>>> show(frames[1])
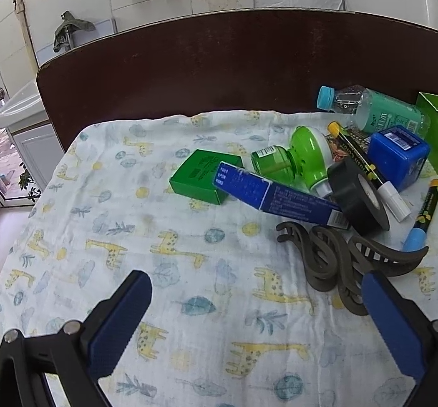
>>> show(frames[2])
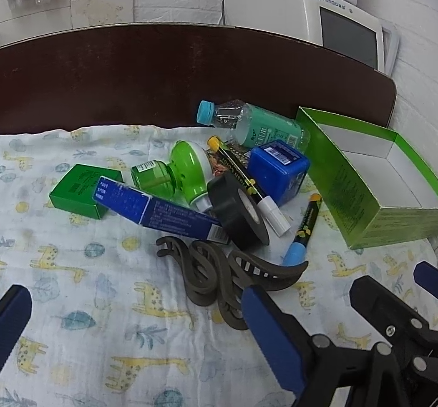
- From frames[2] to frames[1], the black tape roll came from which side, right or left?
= left
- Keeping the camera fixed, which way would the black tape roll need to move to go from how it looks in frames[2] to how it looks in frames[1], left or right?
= right
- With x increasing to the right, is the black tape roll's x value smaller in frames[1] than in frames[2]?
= no
